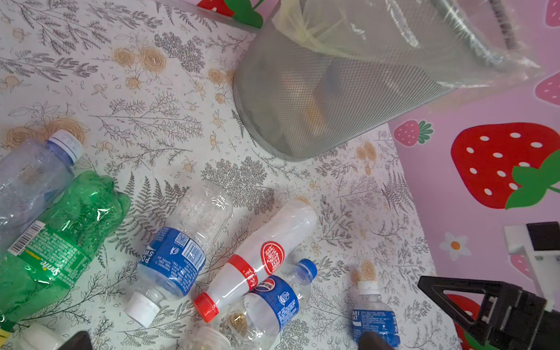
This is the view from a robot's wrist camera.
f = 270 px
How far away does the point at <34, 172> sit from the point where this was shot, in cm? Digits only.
21.2

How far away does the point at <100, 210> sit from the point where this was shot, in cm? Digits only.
23.6

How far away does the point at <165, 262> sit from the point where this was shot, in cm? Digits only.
25.4

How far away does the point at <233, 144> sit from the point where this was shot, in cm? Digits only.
43.8

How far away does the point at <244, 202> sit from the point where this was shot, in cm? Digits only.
41.7

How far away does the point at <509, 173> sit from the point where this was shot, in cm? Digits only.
67.1

